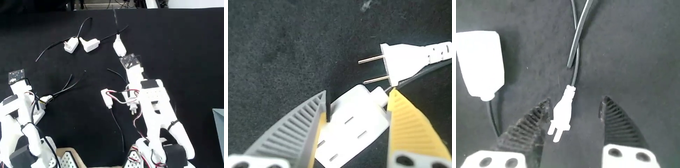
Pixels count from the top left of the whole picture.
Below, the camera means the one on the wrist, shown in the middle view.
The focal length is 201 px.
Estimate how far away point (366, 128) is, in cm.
11.7
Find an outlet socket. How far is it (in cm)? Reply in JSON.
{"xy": [353, 128], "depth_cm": 11.7}
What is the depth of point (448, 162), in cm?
7.2
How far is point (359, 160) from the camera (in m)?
0.144
